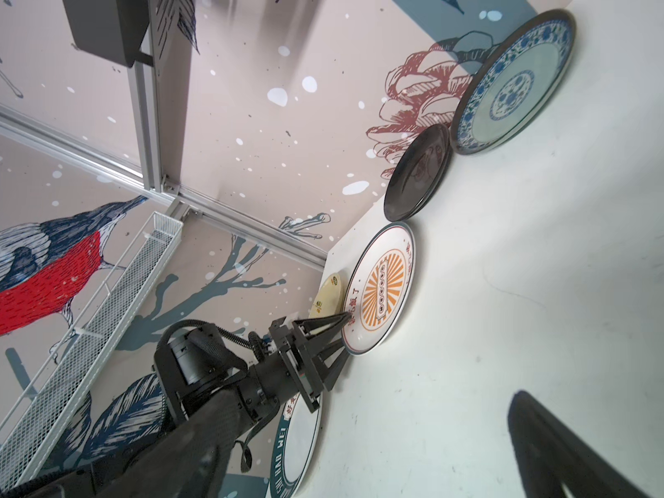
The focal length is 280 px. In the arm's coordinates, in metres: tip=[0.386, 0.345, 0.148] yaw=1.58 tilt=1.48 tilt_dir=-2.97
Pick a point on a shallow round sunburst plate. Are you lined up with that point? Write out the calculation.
Shallow round sunburst plate: at (381, 279)
Going straight down, the gripper lands at: (596, 473)
Error right in the image ~ -0.150 m
Error up in the image ~ 0.251 m
Image right, in the arm's axes = (cos(yaw), sin(yaw)) = (cos(1.58), sin(1.58)) = (-0.009, 1.000)
Image up, in the arm's axes = (-sin(yaw), cos(yaw)) = (-1.000, -0.009)
Move = error right * image right + error up * image up = -0.150 * (-0.009, 1.000) + 0.251 * (-1.000, -0.009) = (-0.250, -0.152) m
Goal = tip + move = (0.386, 0.345) + (-0.250, -0.152) = (0.136, 0.193) m
Length of the move = sqrt((-0.250)**2 + (-0.152)**2) = 0.293 m
Lined up (within 0.02 m)? 0.293 >= 0.02, so no
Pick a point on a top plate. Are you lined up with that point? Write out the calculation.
Top plate: at (420, 168)
Going straight down, the gripper lands at: (596, 473)
Error right in the image ~ -0.022 m
Error up in the image ~ 0.358 m
Image right, in the arm's axes = (cos(yaw), sin(yaw)) = (cos(1.58), sin(1.58)) = (-0.009, 1.000)
Image up, in the arm's axes = (-sin(yaw), cos(yaw)) = (-1.000, -0.009)
Move = error right * image right + error up * image up = -0.022 * (-0.009, 1.000) + 0.358 * (-1.000, -0.009) = (-0.358, -0.025) m
Goal = tip + move = (0.386, 0.345) + (-0.358, -0.025) = (0.028, 0.320) m
Length of the move = sqrt((-0.358)**2 + (-0.025)**2) = 0.359 m
Lined up (within 0.02 m)? 0.359 >= 0.02, so no
